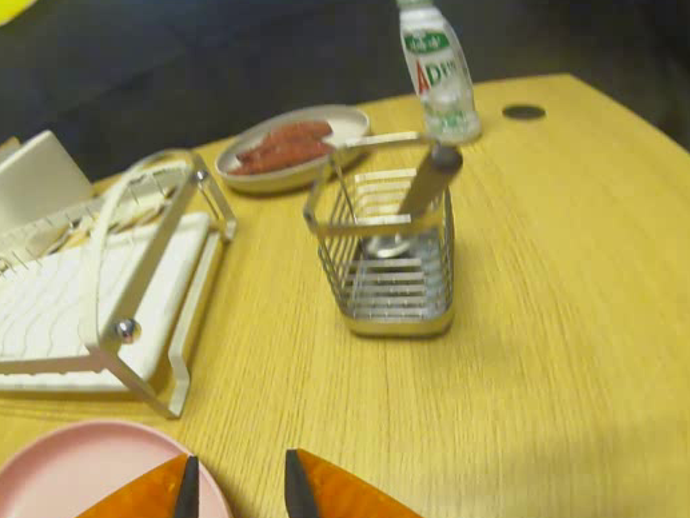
**Less than 0.4 meters between the lens and the wooden table @ <577, 366>?**
Yes.

**How far is pixel <315, 134> from where the picture was taken? No need to be exact.**
0.57 meters.

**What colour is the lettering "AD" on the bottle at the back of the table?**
The "AD" lettering on the bottle is red.

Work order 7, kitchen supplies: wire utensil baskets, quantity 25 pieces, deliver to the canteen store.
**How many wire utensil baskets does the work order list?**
The work order lists 25 pieces.

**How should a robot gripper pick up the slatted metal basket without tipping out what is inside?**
Grip it firmly by its rim or handle and lift it slowly while keeping it upright.

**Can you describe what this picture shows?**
A gripper with orange parts reaches over a light wooden table that holds a pink plate, a white dish rack, a metal basket with a utensil in it, a dish of reddish-brown items and a white and green bottle.

